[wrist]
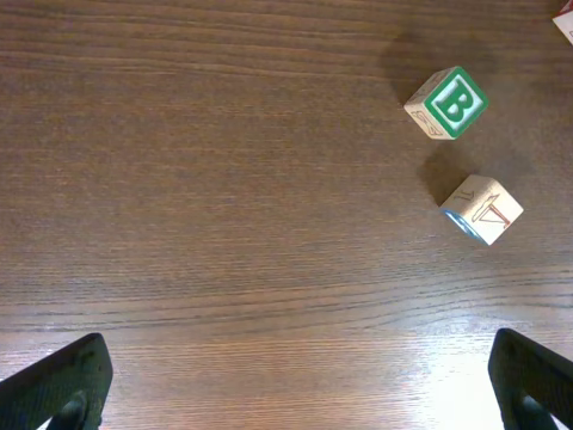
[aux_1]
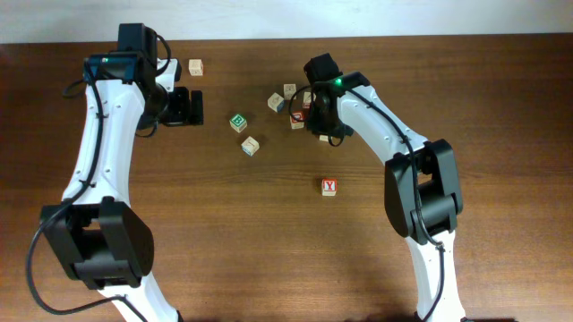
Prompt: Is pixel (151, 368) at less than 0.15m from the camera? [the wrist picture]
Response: No

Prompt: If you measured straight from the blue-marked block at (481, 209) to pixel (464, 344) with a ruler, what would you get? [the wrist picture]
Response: About 0.115m

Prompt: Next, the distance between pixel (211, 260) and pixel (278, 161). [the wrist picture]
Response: About 0.079m

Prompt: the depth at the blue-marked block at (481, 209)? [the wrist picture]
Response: About 0.231m

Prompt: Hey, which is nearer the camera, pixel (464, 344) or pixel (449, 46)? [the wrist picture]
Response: Pixel (449, 46)

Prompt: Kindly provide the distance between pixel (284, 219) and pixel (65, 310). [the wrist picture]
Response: About 0.157m

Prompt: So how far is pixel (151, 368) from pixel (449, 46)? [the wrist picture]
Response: About 0.292m

